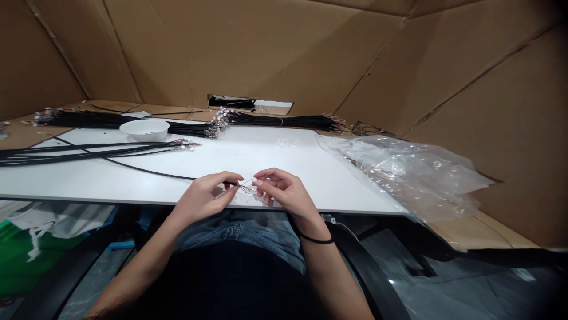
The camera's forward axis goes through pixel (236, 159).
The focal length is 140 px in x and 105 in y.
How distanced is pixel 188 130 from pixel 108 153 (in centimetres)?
21.6

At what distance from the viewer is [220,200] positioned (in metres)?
0.21

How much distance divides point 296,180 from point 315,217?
7.6 cm

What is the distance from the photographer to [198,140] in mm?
421

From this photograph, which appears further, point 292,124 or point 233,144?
point 292,124

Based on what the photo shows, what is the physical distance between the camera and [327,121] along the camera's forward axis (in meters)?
0.59

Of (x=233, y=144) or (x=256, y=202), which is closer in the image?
(x=256, y=202)

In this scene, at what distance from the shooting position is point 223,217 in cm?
35.8

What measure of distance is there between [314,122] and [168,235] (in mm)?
660

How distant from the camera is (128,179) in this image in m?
0.28

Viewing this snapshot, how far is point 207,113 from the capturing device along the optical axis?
2.009 feet

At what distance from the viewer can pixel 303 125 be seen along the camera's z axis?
0.58 metres

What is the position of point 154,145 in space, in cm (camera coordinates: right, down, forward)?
(-21.1, -4.7, 36.0)

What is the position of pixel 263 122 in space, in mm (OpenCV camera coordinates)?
(109, -193, 559)

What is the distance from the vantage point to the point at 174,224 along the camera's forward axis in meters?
0.20

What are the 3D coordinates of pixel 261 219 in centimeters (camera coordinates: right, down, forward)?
(6.3, 19.9, 35.1)

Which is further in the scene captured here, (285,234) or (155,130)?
(155,130)

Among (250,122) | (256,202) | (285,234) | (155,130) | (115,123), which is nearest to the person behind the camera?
(256,202)

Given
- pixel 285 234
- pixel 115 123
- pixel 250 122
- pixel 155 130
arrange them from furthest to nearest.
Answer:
pixel 250 122 > pixel 115 123 > pixel 155 130 > pixel 285 234

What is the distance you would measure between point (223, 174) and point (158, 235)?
15.2 cm

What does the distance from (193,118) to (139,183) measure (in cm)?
40.1

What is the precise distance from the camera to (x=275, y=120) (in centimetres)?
56.2

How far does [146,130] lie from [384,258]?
1532 millimetres
